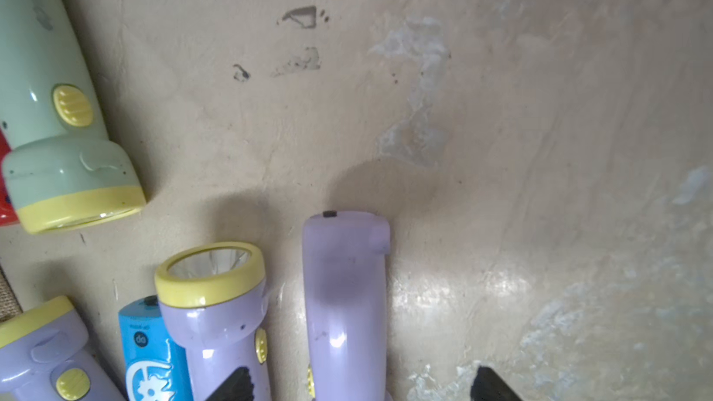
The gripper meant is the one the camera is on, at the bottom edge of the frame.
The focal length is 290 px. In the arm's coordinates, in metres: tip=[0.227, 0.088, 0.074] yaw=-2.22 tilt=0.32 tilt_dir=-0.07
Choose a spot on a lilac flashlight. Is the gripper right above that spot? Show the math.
Lilac flashlight: pixel (209, 280)
Where the gripper would land: (378, 338)
Offset right in the picture ≈ -0.069 m
Offset up in the picture ≈ 0.023 m
Picture right, in the arm's axes = (cos(yaw), sin(yaw)) = (cos(-2.22), sin(-2.22)) = (-0.605, -0.797)
Picture up, in the arm's axes = (-sin(yaw), cos(yaw)) = (0.797, -0.605)
Move = offset right · picture right + offset up · picture up = -0.069 · (-0.605, -0.797) + 0.023 · (0.797, -0.605) = (0.060, 0.041) m
Target = tip + move = (0.227, 0.088) + (0.060, 0.041) = (0.287, 0.129) m
Length of the move = √(0.060² + 0.041²) = 0.073 m
Lined up (within 0.02 m)? 0.073 ≥ 0.02, so no
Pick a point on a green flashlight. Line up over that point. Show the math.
Green flashlight: pixel (73, 185)
Where the gripper would land: (378, 338)
Offset right in the picture ≈ -0.128 m
Offset up in the picture ≈ 0.058 m
Picture right, in the arm's axes = (cos(yaw), sin(yaw)) = (cos(-2.22), sin(-2.22)) = (-0.605, -0.797)
Picture up, in the arm's axes = (-sin(yaw), cos(yaw)) = (0.797, -0.605)
Move = offset right · picture right + offset up · picture up = -0.128 · (-0.605, -0.797) + 0.058 · (0.797, -0.605) = (0.124, 0.067) m
Target = tip + move = (0.227, 0.088) + (0.124, 0.067) = (0.351, 0.155) m
Length of the move = √(0.124² + 0.067²) = 0.141 m
Lined up before moving (within 0.02 m)? 0.141 ≥ 0.02, so no
